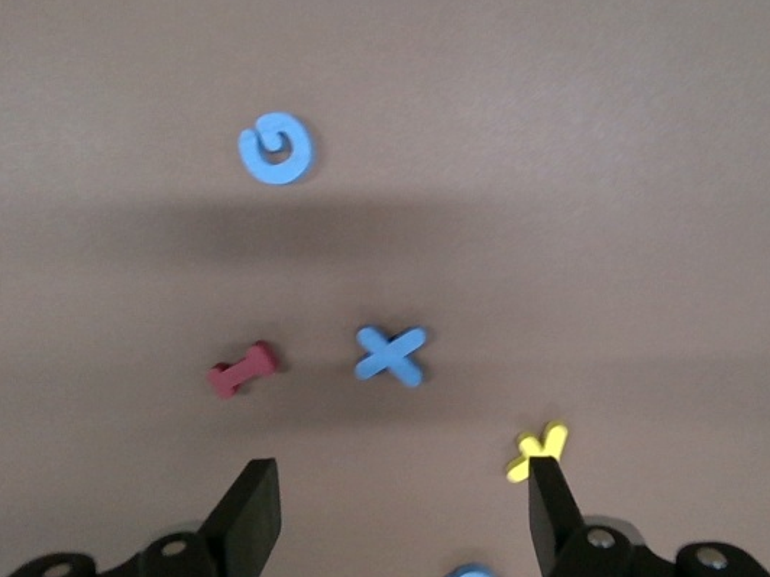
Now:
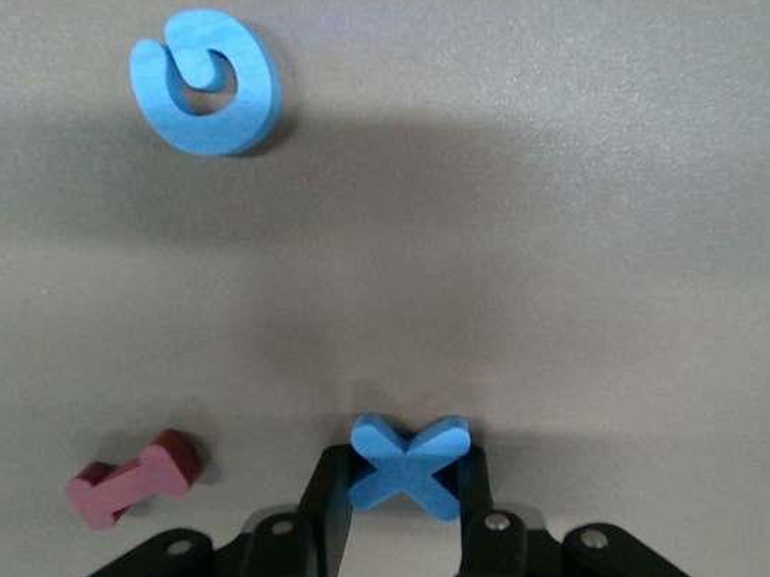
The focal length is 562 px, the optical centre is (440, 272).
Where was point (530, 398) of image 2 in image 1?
[461, 309]
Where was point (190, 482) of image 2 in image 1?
[274, 369]
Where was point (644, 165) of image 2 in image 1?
[510, 174]
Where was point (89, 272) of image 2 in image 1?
[216, 252]
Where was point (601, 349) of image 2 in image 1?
[498, 278]
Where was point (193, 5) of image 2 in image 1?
[268, 109]
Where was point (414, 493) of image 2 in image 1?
[393, 368]
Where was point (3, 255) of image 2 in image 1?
[171, 246]
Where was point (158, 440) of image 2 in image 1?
[255, 344]
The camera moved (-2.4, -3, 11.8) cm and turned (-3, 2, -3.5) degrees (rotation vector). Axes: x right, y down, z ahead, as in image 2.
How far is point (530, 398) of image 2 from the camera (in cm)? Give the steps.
Match in image 1: (461, 309)
Lens distortion: small
Without the rotation = (461, 309) rotated by (3, -2, 3.5) degrees = (440, 280)
Parallax in y = 280 − 398 = -118 px
Pixels from centre = 280 − 272 = 8 px
Depth = (focal length × move down − pixels from centre × move ahead) / parallax = (562 × (-3) − 8 × 11.8) / (-118) = (-1686 − 94.4) / (-118) = -1780.4 / (-118) = 15.1 cm
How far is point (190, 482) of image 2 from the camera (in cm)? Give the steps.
Match in image 1: (274, 369)
Lens distortion: small
Without the rotation = (274, 369) rotated by (3, -2, 3.5) degrees = (249, 329)
Parallax in y = 329 − 482 = -153 px
Pixels from centre = 329 − 272 = 57 px
Depth = (focal length × move down − pixels from centre × move ahead) / parallax = (562 × (-3) − 57 × 11.8) / (-153) = (-1686 − 672.6) / (-153) = -2358.6 / (-153) = 15.4 cm
